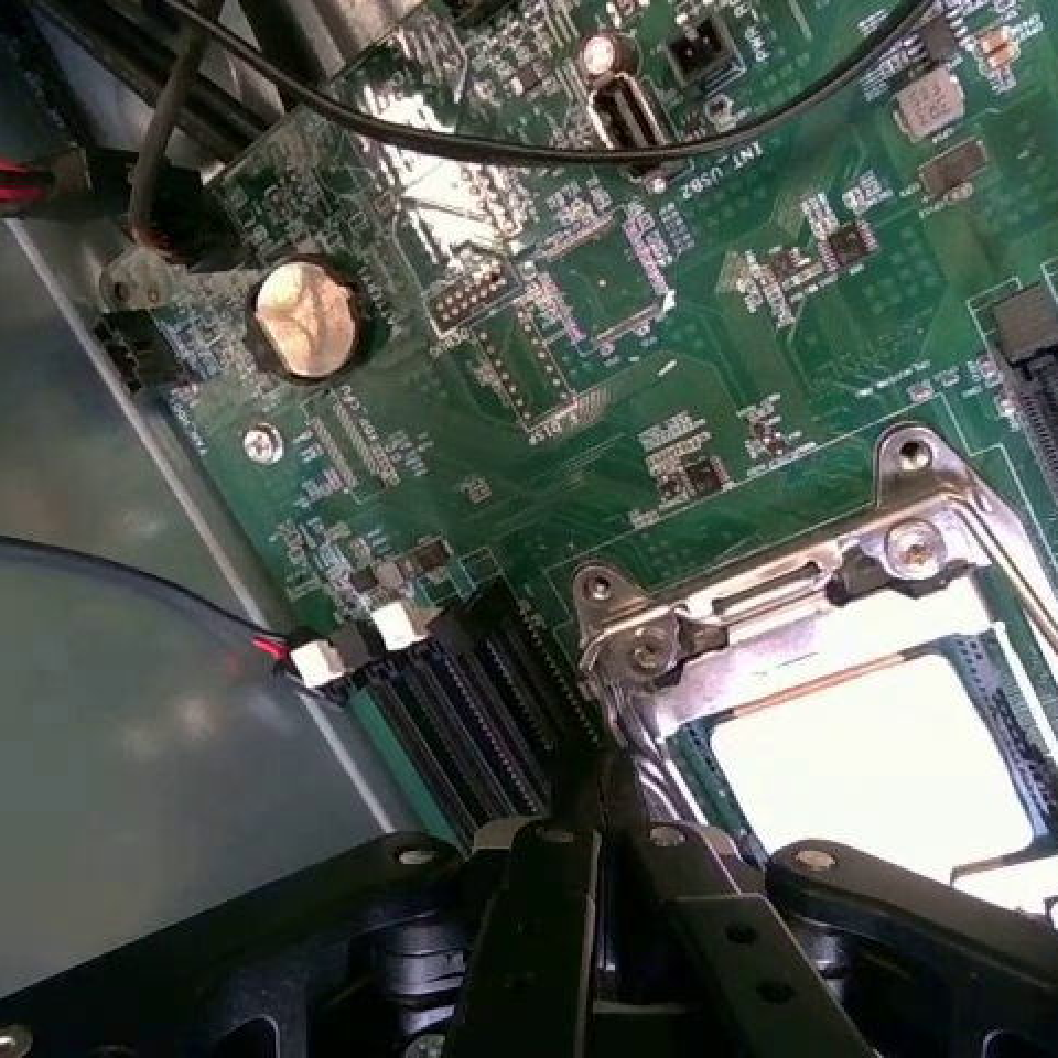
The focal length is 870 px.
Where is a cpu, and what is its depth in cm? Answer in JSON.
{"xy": [878, 761], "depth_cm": 14.2}
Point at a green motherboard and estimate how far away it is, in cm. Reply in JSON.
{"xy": [549, 333], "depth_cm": 14.4}
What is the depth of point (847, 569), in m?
0.137
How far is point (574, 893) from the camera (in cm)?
9.5
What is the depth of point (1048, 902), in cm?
14.3
